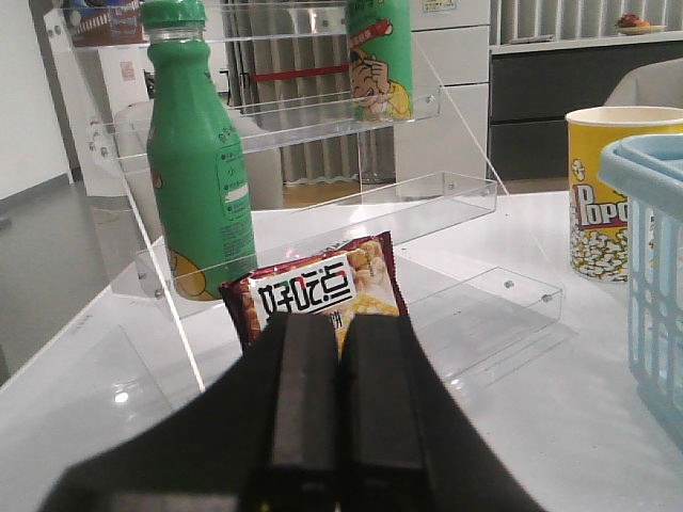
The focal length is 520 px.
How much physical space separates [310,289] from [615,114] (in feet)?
1.391

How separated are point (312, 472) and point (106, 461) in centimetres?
2.6

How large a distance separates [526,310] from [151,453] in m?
0.523

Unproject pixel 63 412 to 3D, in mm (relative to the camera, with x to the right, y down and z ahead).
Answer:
(-232, 150, 439)

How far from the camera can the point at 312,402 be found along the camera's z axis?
84 mm

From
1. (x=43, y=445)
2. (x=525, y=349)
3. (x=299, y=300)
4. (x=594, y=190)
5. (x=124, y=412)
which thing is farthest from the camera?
(x=594, y=190)

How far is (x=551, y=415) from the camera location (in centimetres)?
39.0

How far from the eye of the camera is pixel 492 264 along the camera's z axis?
65.8 cm

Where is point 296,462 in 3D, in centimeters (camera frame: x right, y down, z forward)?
(-0.6, 3.1, 7.1)

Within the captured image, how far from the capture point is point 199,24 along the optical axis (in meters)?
0.342

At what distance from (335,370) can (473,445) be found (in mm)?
29

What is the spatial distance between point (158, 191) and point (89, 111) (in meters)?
0.110

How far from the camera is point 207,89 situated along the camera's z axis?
0.358 m

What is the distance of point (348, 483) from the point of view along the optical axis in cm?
7.0

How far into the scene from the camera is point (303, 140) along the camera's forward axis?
1.594 feet

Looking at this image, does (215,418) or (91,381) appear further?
(91,381)

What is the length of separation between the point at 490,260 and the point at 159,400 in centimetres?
42.3

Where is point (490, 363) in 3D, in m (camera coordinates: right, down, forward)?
(0.129, 0.114, 0.459)

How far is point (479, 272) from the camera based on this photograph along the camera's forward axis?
2.087ft

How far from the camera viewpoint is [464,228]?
785mm

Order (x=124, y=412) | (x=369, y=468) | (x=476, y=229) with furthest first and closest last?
(x=476, y=229)
(x=124, y=412)
(x=369, y=468)

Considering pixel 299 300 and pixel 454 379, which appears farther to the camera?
pixel 454 379

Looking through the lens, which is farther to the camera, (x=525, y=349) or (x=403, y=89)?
(x=403, y=89)
